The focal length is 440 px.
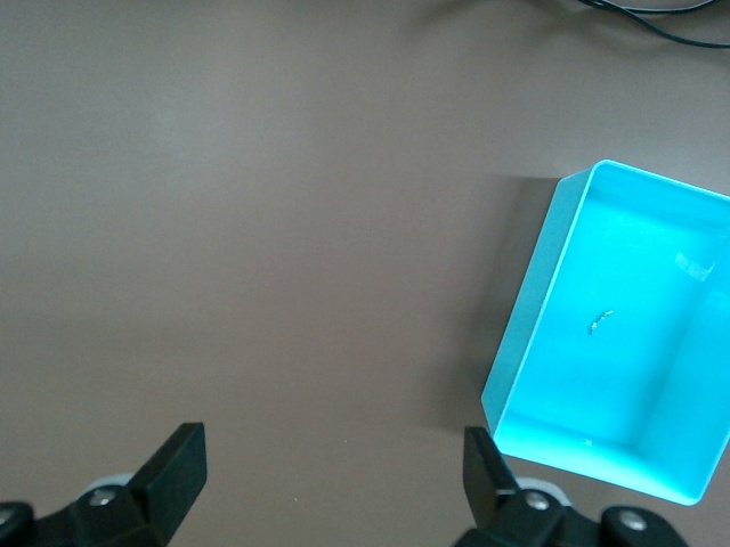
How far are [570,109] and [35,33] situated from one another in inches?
25.06

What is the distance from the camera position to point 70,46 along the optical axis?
1.694 feet

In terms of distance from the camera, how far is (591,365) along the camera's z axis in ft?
1.844

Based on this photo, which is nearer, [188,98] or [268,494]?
[188,98]

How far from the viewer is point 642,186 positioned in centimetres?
46.2

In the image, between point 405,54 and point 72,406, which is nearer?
point 405,54

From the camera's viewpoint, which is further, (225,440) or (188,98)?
(225,440)

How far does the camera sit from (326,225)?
543mm

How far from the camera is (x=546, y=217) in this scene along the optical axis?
0.536m

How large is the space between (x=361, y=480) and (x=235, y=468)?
0.558ft

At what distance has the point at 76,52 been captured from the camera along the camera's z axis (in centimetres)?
51.7

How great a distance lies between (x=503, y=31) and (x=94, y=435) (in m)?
0.730

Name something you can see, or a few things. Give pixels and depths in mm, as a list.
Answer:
- turquoise bin (536,308): 475 mm
- small pale scrap (601,320): 553 mm

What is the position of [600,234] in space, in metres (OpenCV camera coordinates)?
(0.285, -0.050, 0.537)

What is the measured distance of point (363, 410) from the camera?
57.7cm

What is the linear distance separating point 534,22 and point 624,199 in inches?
9.15

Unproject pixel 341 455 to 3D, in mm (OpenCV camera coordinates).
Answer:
(-35, 240, 587)

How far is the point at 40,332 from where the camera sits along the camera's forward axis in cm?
56.8
